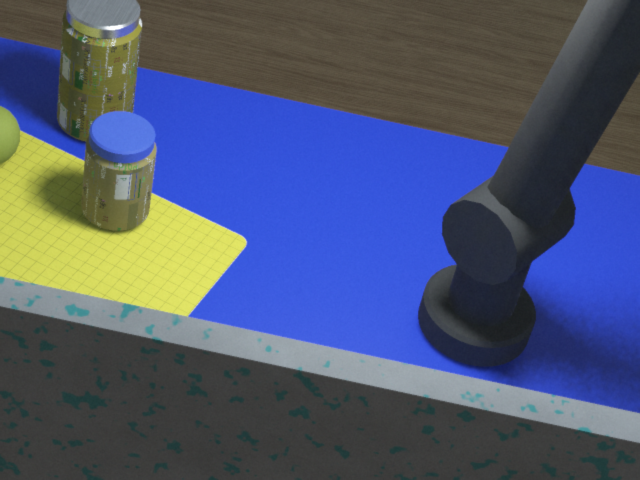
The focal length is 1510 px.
The jar seen at <118, 171> is at a depth of 1.43 metres.
The straight-line distance between the jar seen at <118, 171> and the spot at pixel <599, 105> is 0.47 metres.
The distance from the camera to the spot at pixel <4, 118> is 1.50 metres.
Along the camera's viewing axis, the spot at pixel <518, 137> is 1.29 metres out.
